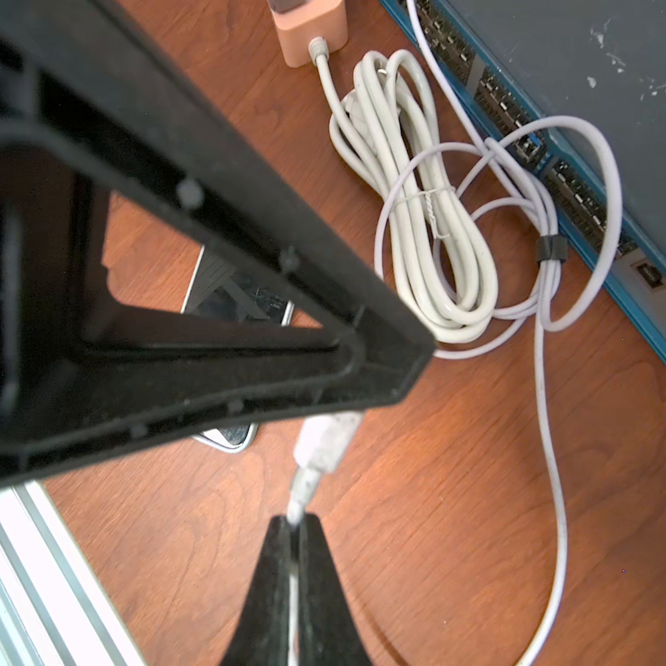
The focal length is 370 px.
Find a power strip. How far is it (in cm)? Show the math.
Pixel: (309, 30)
Edges: (276, 34), (348, 34)
Size in the image = 348 - 276 = 72 px
Real size: about 5.1 cm
Distance = focal length * real size / size in the image = 370 * 5.1 / 72 = 26.2 cm
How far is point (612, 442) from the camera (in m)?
0.204
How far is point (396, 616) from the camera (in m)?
0.211
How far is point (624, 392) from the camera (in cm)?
20.7
